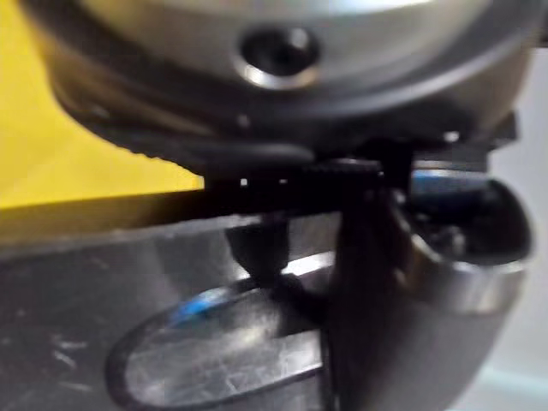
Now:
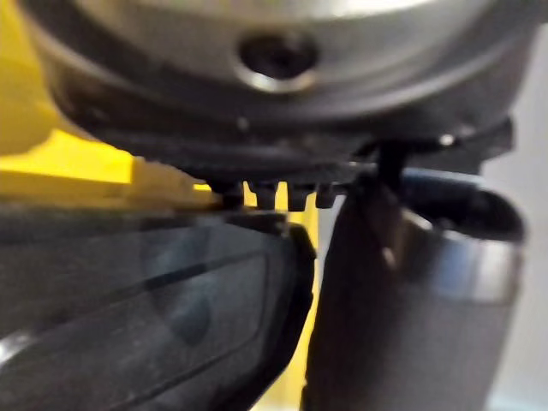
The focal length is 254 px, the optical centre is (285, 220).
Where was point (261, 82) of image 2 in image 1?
moved
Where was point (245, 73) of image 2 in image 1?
moved
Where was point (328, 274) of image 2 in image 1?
on the gripper
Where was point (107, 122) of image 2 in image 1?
on the gripper
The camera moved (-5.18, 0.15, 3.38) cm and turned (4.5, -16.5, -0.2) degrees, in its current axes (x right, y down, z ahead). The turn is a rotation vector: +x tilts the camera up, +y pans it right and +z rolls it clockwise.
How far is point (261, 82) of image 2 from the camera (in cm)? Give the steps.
In image 1: it moved, so can't triangulate
Depth ≈ 4.6 cm
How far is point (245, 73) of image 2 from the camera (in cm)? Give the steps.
In image 1: it moved, so can't triangulate
Depth ≈ 4.5 cm
